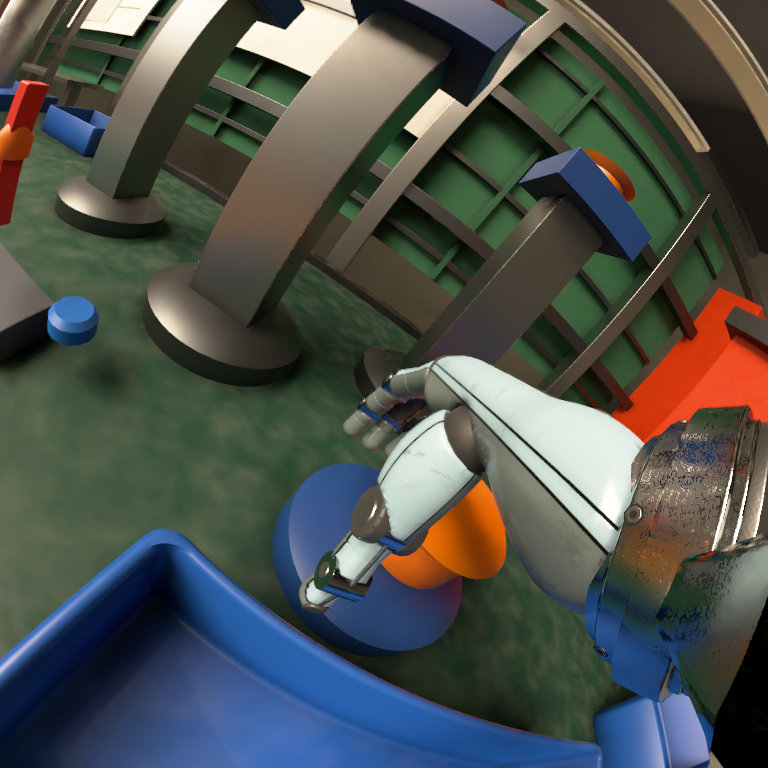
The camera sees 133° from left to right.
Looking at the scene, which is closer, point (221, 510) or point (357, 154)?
point (221, 510)

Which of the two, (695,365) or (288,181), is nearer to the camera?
(288,181)

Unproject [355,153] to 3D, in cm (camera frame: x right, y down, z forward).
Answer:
(-2.9, -23.0, 27.5)

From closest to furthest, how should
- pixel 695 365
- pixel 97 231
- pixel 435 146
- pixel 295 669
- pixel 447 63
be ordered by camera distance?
pixel 295 669 → pixel 447 63 → pixel 97 231 → pixel 435 146 → pixel 695 365

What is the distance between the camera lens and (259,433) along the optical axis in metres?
0.338

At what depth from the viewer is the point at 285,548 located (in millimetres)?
230

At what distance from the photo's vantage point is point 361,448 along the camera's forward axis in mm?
434

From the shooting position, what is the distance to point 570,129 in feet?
3.650

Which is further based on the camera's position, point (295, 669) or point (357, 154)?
point (357, 154)

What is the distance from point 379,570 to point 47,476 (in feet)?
0.917

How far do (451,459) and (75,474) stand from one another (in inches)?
10.58

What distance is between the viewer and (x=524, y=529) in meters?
0.063

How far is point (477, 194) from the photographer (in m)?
1.347

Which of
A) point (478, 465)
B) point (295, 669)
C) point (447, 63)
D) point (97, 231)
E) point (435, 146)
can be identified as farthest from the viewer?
point (435, 146)

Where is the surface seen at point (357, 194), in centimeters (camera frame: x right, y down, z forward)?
(-12.3, -87.7, 135.9)

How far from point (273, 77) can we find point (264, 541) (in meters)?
1.927

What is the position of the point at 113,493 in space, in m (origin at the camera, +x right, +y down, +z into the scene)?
(-0.207, 0.084, 0.184)

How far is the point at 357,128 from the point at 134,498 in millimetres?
388

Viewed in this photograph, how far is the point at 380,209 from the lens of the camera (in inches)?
51.20

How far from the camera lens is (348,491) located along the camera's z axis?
0.975ft

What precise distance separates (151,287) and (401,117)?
35.7 centimetres

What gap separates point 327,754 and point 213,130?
81.63 inches

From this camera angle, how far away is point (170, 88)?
0.288 metres
